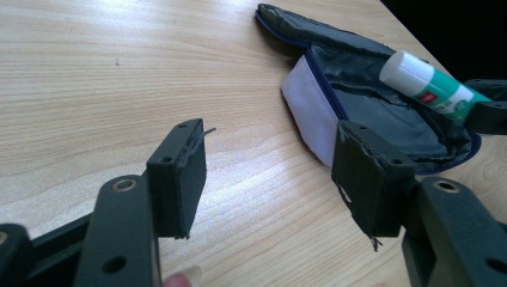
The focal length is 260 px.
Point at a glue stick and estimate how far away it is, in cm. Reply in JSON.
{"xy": [409, 74], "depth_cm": 18.5}
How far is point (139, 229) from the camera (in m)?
0.058
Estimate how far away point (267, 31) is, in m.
0.295
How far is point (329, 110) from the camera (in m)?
0.195
